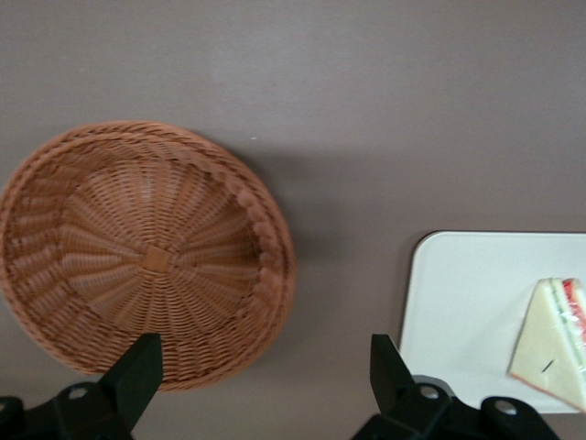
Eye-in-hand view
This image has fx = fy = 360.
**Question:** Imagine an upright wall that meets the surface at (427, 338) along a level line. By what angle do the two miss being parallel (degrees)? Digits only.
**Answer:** 90

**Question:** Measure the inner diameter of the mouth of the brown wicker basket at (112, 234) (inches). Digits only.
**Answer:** 10.7

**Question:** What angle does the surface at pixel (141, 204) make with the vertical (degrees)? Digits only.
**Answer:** 86

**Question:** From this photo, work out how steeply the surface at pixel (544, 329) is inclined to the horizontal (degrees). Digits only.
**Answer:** 86

